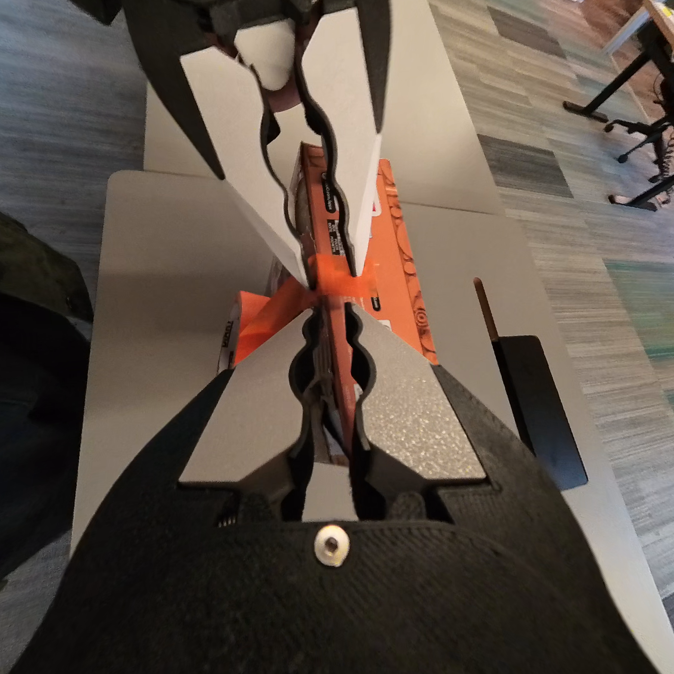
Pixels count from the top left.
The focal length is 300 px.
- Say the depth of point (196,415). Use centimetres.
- ~7.9 centimetres
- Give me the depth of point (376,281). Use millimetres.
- ~167 millimetres
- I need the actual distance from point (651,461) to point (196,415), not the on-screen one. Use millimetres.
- ~2371 millimetres
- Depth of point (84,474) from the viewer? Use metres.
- ~0.303 metres
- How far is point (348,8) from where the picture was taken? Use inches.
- ~4.4 inches
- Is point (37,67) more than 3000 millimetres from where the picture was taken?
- no
